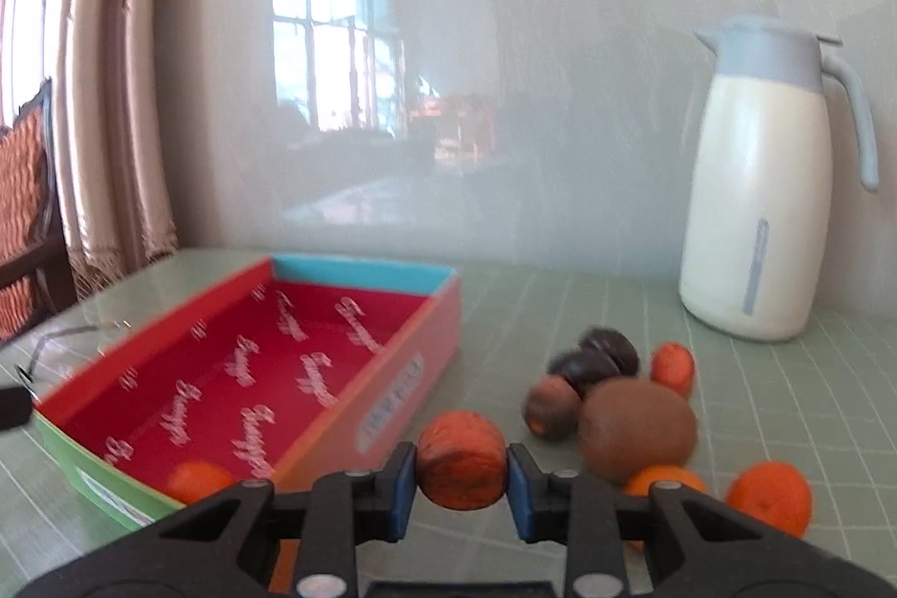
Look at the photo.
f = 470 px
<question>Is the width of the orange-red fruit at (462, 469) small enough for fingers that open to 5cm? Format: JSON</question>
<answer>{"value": true}</answer>
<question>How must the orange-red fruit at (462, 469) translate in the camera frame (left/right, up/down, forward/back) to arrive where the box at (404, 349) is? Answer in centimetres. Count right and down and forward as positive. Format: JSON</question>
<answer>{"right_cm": -2.9, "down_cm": -2.7, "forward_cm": 12.1}</answer>
